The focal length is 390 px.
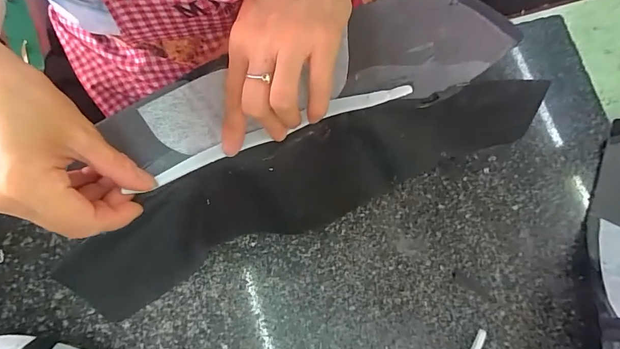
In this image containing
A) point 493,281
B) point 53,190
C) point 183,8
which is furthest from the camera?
point 493,281

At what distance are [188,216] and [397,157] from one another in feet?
0.522

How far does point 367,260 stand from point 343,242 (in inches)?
0.85

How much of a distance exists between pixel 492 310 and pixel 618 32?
272 millimetres

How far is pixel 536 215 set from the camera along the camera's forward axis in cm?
30.5

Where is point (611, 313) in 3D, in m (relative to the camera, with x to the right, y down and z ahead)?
(0.186, 0.086, 0.264)

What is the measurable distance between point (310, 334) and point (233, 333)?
54 millimetres

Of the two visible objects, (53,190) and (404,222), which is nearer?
(53,190)

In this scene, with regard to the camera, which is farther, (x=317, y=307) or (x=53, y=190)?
(x=317, y=307)

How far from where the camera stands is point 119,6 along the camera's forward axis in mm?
252

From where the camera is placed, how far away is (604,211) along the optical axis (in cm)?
30.6

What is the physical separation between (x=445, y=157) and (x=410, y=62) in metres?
0.084

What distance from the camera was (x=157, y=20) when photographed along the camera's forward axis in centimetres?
27.5

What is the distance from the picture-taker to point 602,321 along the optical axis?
0.872 feet

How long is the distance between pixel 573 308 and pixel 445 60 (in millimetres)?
197

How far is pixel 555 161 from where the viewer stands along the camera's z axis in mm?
314

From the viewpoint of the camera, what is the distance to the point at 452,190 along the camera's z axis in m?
0.302

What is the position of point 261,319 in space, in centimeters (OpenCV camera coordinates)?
(-3.5, 10.2, 27.0)

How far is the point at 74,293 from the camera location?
260mm

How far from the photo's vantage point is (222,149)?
0.926 feet

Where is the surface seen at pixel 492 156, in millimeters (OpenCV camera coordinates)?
(136, -14, 310)

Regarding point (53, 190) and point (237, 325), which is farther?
point (237, 325)

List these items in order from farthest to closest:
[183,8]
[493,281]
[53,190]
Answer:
1. [493,281]
2. [183,8]
3. [53,190]
